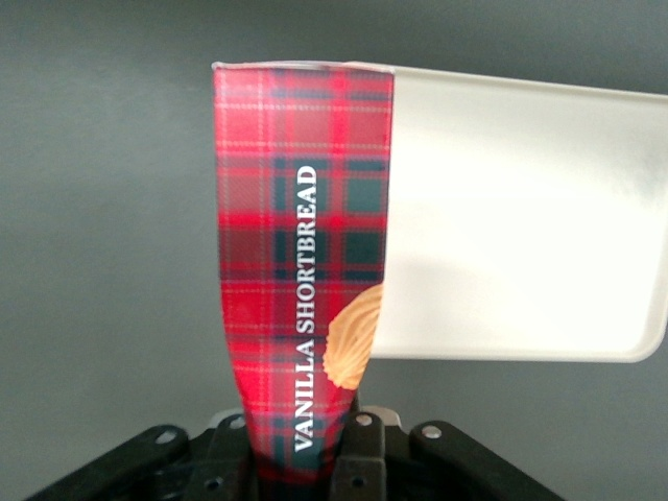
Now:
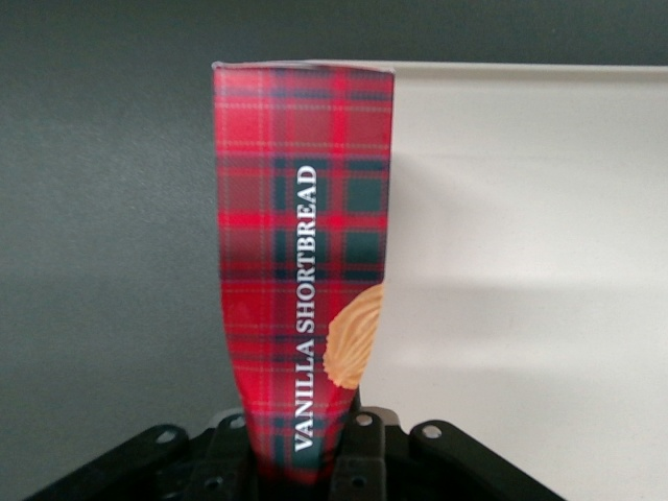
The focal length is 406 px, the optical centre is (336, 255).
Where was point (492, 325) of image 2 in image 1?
[446, 235]
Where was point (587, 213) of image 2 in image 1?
[510, 171]
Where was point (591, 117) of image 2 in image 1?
[519, 110]
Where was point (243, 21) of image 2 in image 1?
[309, 28]
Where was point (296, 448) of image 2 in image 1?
moved
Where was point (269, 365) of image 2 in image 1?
moved
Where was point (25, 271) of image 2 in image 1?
[163, 179]
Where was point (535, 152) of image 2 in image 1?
[483, 130]
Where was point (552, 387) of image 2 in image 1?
[478, 276]
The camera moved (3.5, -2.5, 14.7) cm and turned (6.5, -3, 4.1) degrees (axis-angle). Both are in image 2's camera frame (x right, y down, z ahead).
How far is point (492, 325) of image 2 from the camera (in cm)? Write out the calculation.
Same point in image 1: (446, 235)
Lens distortion: small
Corrected for the turn = (446, 235) rotated by (-6.5, 3, -4.1) degrees = (469, 272)
Shift in y = 272 - 325 = -53 px
Pixels from centre = 272 - 255 = 17 px
Depth = (focal length * move down - pixels from centre * move ahead) / shift = (406 * (-2.5) - 17 * 14.7) / (-53) = (-1015 - 249.9) / (-53) = -1264.9 / (-53) = 23.9 cm
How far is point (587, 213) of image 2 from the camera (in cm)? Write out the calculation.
Same point in image 1: (510, 171)
Lens distortion: small
Corrected for the turn = (510, 171) rotated by (-6.5, 3, -4.1) degrees = (527, 204)
Shift in x = 527 - 587 = -60 px
Pixels from centre = 527 - 336 = 191 px
Depth = (focal length * move right - pixels from centre * move ahead) / shift = (406 * 3.5 - 191 * 14.7) / (-60) = (1421 - 2807.7) / (-60) = -1386.7 / (-60) = 23.1 cm
